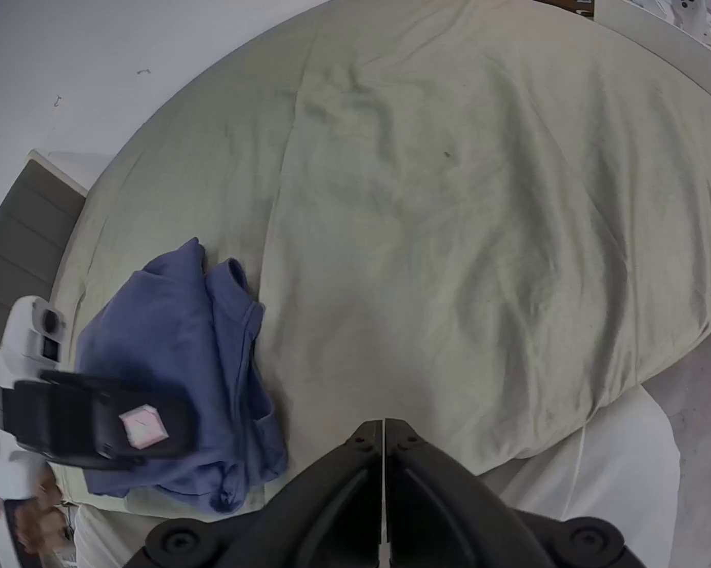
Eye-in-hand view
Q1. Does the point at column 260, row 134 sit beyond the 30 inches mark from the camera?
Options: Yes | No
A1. No

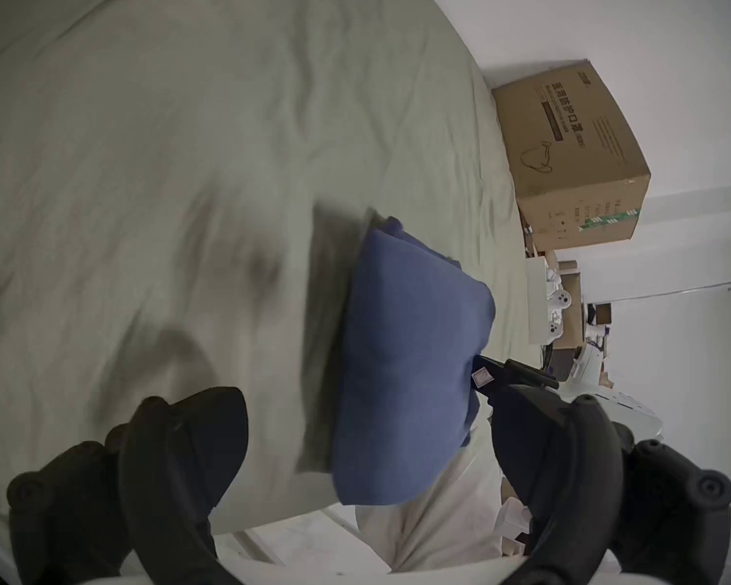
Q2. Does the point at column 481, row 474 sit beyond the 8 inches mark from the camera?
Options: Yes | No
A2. Yes

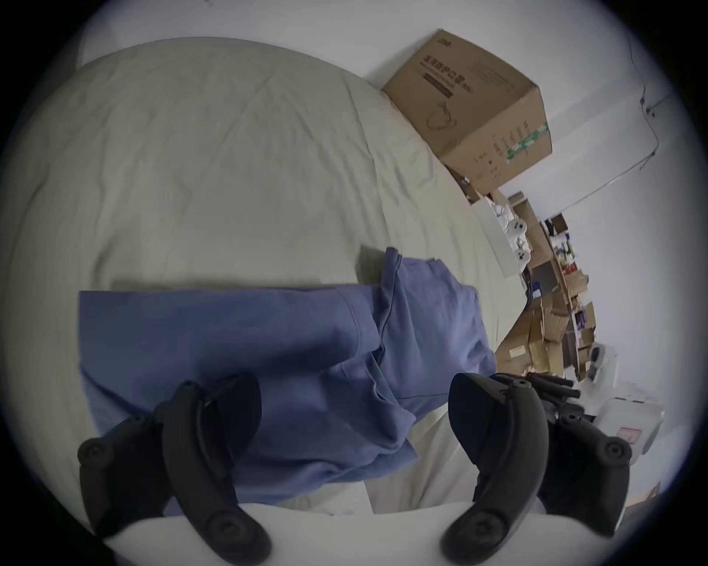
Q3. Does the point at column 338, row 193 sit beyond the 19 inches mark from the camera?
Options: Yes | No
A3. No

